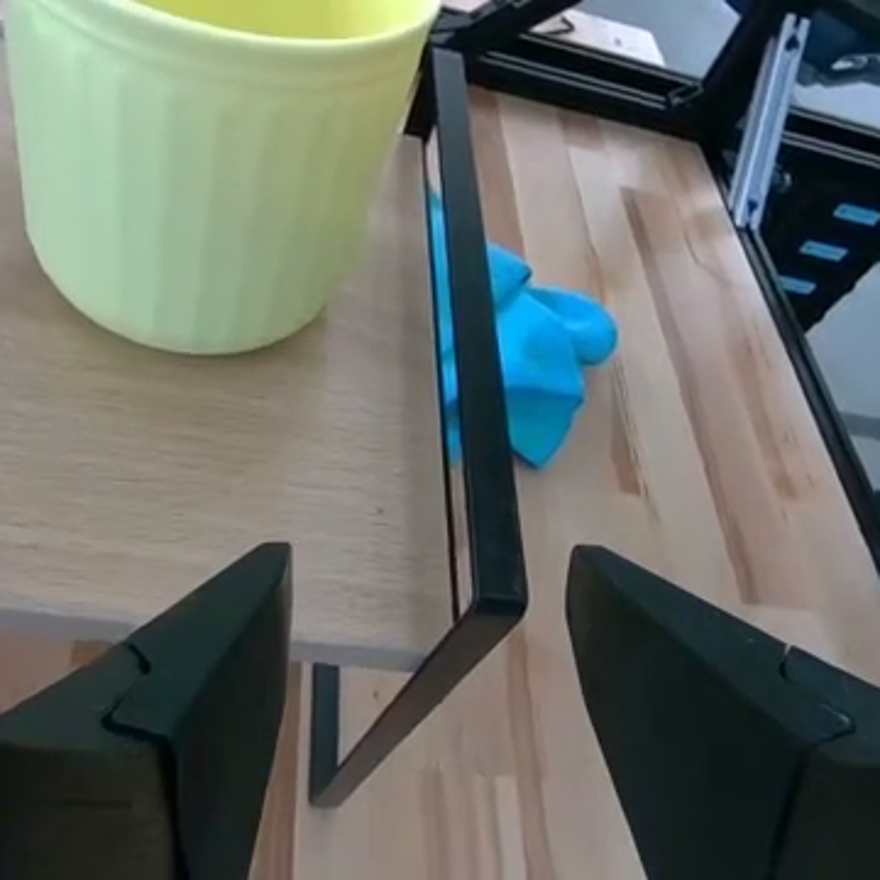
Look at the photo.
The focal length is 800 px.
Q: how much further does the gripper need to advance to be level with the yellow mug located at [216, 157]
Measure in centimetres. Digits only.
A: 6.2
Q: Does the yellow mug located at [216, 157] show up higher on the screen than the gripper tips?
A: yes
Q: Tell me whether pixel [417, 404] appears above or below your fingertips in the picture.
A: above
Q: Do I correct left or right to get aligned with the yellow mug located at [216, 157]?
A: left
